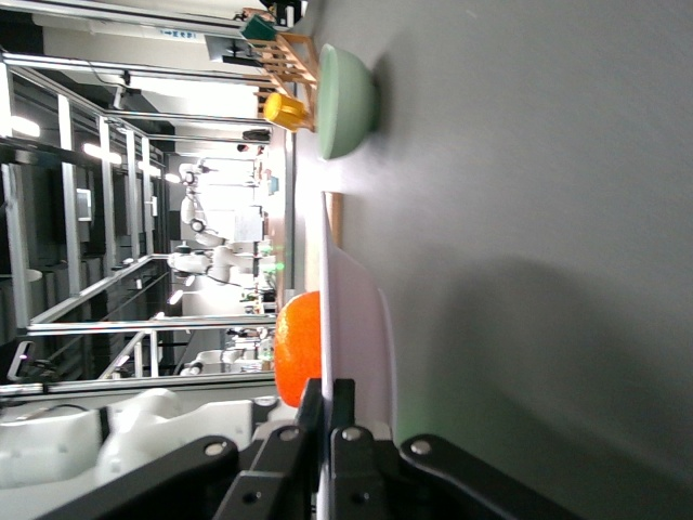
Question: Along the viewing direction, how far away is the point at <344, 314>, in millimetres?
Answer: around 185 mm

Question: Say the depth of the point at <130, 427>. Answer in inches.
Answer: around 28.2 in

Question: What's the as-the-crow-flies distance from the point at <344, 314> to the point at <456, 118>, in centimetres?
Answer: around 18.4 cm

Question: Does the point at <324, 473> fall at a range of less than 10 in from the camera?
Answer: yep

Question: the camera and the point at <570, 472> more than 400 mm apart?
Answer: nope

